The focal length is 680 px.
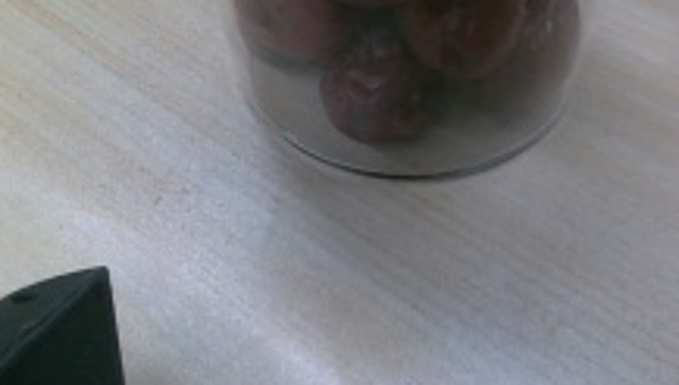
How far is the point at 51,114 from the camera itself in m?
0.127

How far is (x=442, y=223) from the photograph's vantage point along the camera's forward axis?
0.109 m

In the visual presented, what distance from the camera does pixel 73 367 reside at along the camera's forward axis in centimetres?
7.4

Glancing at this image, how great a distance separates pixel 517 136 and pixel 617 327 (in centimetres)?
3.4

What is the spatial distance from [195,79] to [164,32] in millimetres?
14

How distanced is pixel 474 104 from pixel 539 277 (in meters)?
0.029

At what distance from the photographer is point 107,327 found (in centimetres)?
8.2

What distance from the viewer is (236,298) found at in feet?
0.345

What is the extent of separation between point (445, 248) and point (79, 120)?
0.226 ft

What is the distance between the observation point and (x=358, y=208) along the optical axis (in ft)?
0.368

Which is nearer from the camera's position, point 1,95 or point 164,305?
point 164,305

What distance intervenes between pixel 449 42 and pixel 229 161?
0.046 metres

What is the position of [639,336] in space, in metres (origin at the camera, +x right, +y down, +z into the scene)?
(0.045, 0.021, 0.097)

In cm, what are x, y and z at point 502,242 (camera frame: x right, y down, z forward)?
(2.6, 0.8, 10.7)

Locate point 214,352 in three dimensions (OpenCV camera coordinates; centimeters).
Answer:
(-1.8, 2.4, 10.1)

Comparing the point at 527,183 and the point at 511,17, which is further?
the point at 527,183

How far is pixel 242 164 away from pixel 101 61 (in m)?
0.037

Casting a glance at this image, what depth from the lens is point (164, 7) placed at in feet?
0.456

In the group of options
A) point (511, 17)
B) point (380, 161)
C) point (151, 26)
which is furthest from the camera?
point (151, 26)

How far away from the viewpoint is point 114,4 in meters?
0.140

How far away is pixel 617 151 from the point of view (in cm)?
11.5

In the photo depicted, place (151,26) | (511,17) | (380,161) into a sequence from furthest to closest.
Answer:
(151,26)
(380,161)
(511,17)

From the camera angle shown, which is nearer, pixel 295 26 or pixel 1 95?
pixel 295 26
